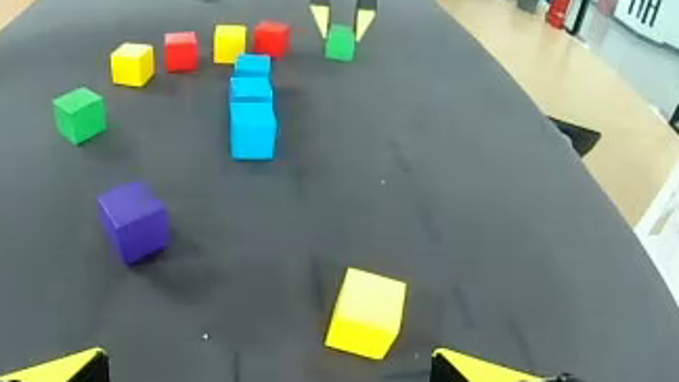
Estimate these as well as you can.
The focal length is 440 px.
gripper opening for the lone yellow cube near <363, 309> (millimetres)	33
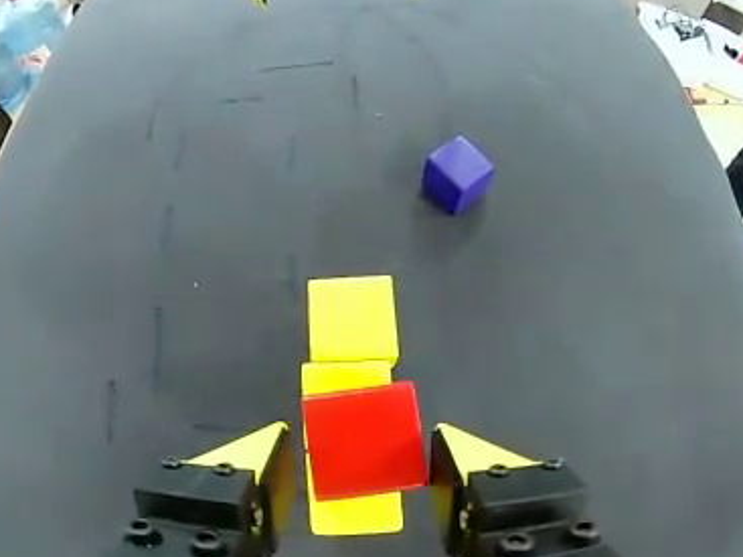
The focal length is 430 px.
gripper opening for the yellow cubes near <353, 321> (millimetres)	30
